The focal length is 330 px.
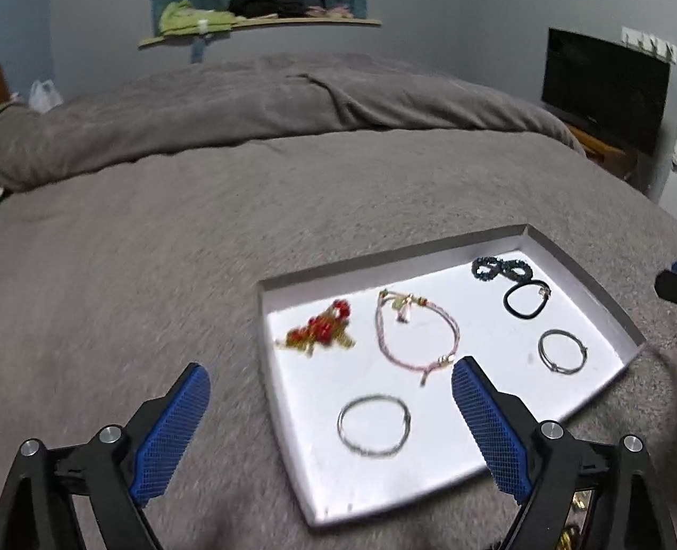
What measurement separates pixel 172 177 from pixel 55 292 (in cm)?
29.7

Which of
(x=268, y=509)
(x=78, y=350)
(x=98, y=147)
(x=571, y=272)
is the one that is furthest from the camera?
(x=98, y=147)

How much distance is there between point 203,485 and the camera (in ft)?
0.53

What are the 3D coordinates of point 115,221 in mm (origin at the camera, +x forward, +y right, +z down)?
(402, -331, -81)

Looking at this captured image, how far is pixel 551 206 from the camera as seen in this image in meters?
0.43

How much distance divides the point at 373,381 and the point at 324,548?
0.12 meters

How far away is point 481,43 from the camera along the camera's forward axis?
5.637 feet

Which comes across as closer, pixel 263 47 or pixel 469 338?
pixel 469 338

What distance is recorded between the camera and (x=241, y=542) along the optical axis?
132mm

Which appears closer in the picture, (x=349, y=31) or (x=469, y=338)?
(x=469, y=338)

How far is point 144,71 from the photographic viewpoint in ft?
4.98

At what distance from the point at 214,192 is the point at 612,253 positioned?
58.1 cm

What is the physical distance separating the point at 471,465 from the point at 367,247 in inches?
9.35

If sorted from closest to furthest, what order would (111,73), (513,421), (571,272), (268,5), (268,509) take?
(513,421), (268,509), (571,272), (111,73), (268,5)

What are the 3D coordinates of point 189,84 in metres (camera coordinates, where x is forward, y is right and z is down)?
(0.820, -0.463, -0.594)

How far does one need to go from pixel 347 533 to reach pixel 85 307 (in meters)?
0.32

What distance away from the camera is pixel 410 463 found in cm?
17.4

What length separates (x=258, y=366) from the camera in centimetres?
23.6

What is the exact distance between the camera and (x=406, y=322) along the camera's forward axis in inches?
10.40

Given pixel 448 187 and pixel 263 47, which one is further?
pixel 263 47

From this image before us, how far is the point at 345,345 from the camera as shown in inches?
9.82

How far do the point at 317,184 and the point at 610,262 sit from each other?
42.5 cm

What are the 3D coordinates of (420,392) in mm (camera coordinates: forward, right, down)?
(215, 58, 82)
